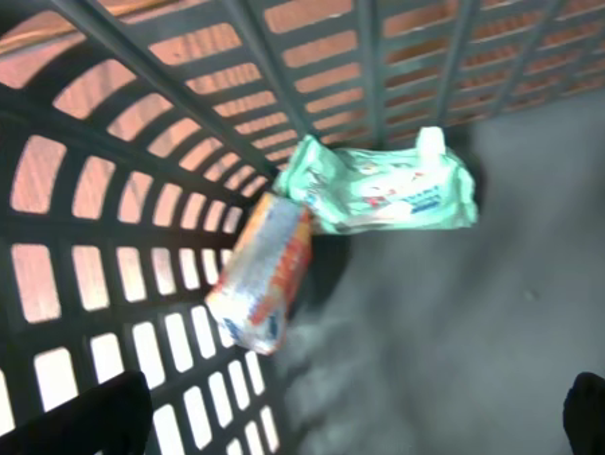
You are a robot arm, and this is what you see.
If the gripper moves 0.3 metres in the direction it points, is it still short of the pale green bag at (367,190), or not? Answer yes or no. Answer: no
